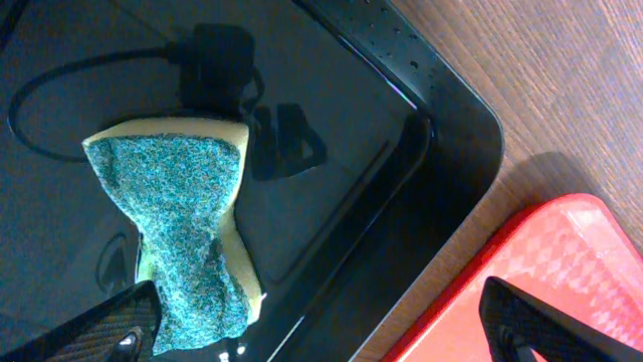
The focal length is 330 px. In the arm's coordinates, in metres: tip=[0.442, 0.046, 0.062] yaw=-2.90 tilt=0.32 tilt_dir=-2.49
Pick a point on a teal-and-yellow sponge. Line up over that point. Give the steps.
Teal-and-yellow sponge: at (181, 226)
Where the gripper would land: (278, 206)
Offset right in the picture: about -0.040 m
Offset up in the picture: about 0.010 m (as if seen from straight overhead; perspective puts the point's pixel below the landing spot)
Picture right, in the arm's axes = (cos(yaw), sin(yaw)) = (cos(-2.90), sin(-2.90)) = (-0.971, -0.239)
Picture up, in the arm's axes = (-sin(yaw), cos(yaw)) = (0.239, -0.971)
Move = offset right * picture right + offset up * picture up = -0.040 * (-0.971, -0.239) + 0.010 * (0.239, -0.971) = (0.041, 0.000) m
Target = tip + move = (0.442, 0.046) + (0.041, 0.000) = (0.483, 0.046) m
Length of the move = sqrt(0.041^2 + 0.000^2) = 0.041 m
Lined up already (within 0.02 m)? 0.041 >= 0.02, so no
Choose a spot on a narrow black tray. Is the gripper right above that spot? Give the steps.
Narrow black tray: at (403, 120)
Where the gripper would land: (278, 206)
Offset right in the picture: about 0.063 m
Offset up in the picture: about 0.039 m
Picture right, in the arm's axes = (cos(yaw), sin(yaw)) = (cos(-2.90), sin(-2.90)) = (-0.971, -0.239)
Picture up, in the arm's axes = (-sin(yaw), cos(yaw)) = (0.239, -0.971)
Move = offset right * picture right + offset up * picture up = 0.063 * (-0.971, -0.239) + 0.039 * (0.239, -0.971) = (-0.052, -0.053) m
Target = tip + move = (0.442, 0.046) + (-0.052, -0.053) = (0.390, -0.007) m
Length of the move = sqrt((-0.052)^2 + (-0.053)^2) = 0.074 m
Lined up (within 0.02 m)? 0.074 >= 0.02, so no
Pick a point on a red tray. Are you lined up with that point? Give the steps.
Red tray: at (563, 262)
Where the gripper would land: (278, 206)
Offset right in the picture: about 0.213 m
Offset up in the picture: about -0.072 m
Picture right, in the arm's axes = (cos(yaw), sin(yaw)) = (cos(-2.90), sin(-2.90)) = (-0.971, -0.239)
Picture up, in the arm's axes = (-sin(yaw), cos(yaw)) = (0.239, -0.971)
Move = offset right * picture right + offset up * picture up = 0.213 * (-0.971, -0.239) + (-0.072) * (0.239, -0.971) = (-0.224, 0.019) m
Target = tip + move = (0.442, 0.046) + (-0.224, 0.019) = (0.218, 0.065) m
Length of the move = sqrt((-0.224)^2 + 0.019^2) = 0.225 m
Lined up (within 0.02 m)? 0.225 >= 0.02, so no
